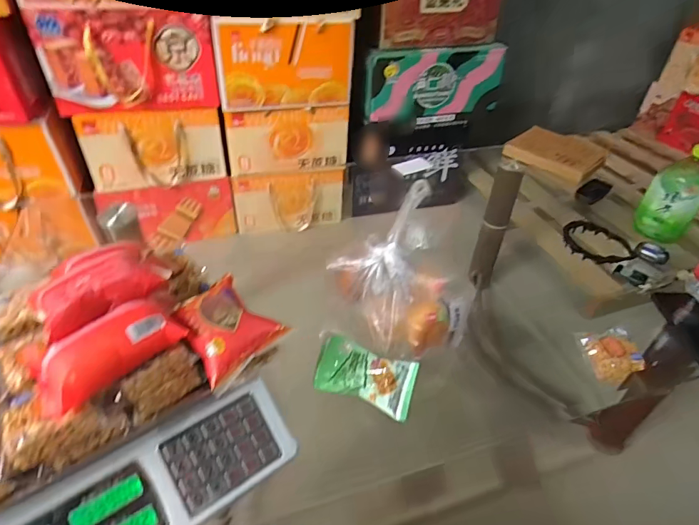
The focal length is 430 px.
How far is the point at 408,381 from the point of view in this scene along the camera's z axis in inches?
23.37

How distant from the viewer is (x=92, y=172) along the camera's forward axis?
1352mm

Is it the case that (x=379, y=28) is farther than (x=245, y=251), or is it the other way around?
(x=245, y=251)

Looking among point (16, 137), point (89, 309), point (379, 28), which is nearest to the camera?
point (89, 309)

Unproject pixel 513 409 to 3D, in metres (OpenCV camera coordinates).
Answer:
(0.447, 0.400, 1.176)

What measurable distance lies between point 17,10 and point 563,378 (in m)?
1.70

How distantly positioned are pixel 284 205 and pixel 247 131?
31.7 centimetres

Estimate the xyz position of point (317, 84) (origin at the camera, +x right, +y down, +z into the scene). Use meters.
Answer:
(-0.099, -0.554, 1.347)

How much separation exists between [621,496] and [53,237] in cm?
177.0

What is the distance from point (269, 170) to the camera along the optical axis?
150.6 cm

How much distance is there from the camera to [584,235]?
94.7 centimetres

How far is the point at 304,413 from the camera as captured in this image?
1.21 meters

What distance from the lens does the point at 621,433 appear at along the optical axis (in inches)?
40.10

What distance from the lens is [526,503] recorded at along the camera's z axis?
3.519 ft

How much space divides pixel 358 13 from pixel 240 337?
1.16m

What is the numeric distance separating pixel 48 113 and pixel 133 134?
219mm

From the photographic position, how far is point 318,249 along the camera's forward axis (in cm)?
176.2

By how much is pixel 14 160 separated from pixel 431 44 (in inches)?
52.32

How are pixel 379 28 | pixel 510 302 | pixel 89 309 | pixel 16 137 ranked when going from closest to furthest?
pixel 89 309
pixel 16 137
pixel 379 28
pixel 510 302

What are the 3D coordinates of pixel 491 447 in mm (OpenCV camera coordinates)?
(388, 504, 1179)

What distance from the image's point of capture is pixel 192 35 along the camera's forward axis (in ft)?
3.94

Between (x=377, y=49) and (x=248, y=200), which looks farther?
(x=248, y=200)

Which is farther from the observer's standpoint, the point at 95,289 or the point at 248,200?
the point at 248,200
